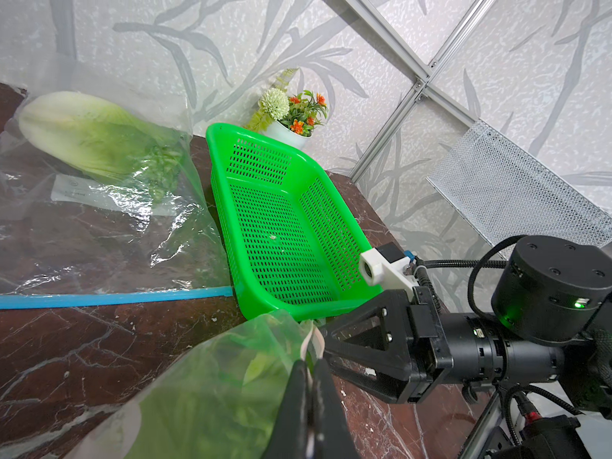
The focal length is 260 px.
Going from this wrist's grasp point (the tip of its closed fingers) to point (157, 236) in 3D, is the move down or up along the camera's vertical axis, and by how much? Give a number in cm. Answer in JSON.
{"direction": "up", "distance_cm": 4.0}

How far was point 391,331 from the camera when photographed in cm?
20.8

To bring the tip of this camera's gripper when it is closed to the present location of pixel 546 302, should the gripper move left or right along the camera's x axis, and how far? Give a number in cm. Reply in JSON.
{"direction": "right", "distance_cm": 16.2}

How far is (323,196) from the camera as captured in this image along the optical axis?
565 mm

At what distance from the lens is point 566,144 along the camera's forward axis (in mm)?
574

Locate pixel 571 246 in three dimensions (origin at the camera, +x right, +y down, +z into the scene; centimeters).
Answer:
(20.2, 1.2, 18.9)

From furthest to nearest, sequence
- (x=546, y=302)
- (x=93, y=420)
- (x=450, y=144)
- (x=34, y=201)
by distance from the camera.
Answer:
(x=450, y=144) → (x=34, y=201) → (x=93, y=420) → (x=546, y=302)

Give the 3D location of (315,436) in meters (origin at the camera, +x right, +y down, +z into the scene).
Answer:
(0.003, 0.049, 0.065)

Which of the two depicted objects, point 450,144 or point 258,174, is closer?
point 258,174

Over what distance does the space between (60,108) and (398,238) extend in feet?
2.762

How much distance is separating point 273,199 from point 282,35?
1.094ft

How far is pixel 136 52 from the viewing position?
474 millimetres

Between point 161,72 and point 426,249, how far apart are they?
0.803 metres

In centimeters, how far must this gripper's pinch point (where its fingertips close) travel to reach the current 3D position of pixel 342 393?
31.6

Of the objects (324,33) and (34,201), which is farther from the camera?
(324,33)

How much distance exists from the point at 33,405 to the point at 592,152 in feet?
3.127

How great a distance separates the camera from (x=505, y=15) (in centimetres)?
66.7

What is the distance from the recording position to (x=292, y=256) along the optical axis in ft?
1.600

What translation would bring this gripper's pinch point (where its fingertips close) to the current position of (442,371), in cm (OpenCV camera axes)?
(9.8, 4.9, 9.3)

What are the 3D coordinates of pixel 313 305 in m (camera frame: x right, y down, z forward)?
(0.009, 0.085, 0.304)

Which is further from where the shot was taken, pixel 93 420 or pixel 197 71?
pixel 197 71

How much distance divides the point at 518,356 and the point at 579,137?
0.638 m

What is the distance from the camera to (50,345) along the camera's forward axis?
0.239 m

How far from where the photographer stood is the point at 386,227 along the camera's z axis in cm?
83.9

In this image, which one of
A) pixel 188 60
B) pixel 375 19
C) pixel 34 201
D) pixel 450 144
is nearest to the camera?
pixel 34 201

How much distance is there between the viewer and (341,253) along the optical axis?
1.647 ft

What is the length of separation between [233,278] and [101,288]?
144 mm
